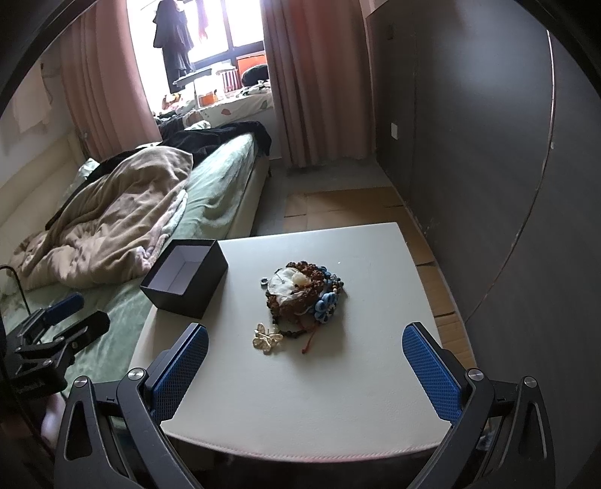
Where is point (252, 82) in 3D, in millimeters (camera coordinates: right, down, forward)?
(-393, -1356, 1375)

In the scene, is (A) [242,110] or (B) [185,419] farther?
(A) [242,110]

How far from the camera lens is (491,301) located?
0.494m

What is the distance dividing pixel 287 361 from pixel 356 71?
1.588 m

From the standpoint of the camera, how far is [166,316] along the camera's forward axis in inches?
12.57

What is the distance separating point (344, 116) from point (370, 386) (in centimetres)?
159.7

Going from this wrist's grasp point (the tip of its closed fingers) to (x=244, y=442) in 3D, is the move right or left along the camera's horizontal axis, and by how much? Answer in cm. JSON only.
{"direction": "left", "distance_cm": 6.4}

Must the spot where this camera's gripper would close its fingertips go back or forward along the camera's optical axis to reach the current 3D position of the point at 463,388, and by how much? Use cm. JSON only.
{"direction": "back", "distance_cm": 7.5}

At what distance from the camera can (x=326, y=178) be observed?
150.6 cm

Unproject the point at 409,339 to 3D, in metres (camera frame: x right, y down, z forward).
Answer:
(0.051, 0.039, 0.098)

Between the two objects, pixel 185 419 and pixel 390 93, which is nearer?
pixel 185 419

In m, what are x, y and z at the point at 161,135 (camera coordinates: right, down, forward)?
(-1.161, -1.001, 1.433)

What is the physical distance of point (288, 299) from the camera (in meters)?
0.270

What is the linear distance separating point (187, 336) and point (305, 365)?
7.45 inches

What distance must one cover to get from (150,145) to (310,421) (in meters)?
1.520

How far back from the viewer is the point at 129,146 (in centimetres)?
138.7

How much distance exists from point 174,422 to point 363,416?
223 millimetres

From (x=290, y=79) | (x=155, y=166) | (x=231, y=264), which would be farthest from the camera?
(x=290, y=79)

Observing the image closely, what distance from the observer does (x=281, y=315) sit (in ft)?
0.936

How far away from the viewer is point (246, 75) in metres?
1.360

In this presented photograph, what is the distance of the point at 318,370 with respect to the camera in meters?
0.240

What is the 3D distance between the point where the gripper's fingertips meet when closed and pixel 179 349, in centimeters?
7.1

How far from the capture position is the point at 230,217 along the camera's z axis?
0.776 metres

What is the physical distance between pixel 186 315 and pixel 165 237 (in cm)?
26.9

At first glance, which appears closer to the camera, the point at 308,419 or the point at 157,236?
the point at 308,419

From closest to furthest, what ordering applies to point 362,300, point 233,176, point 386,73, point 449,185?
point 362,300 < point 449,185 < point 233,176 < point 386,73

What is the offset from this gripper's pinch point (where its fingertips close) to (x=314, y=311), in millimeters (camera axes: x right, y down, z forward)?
(12, 27, 147)
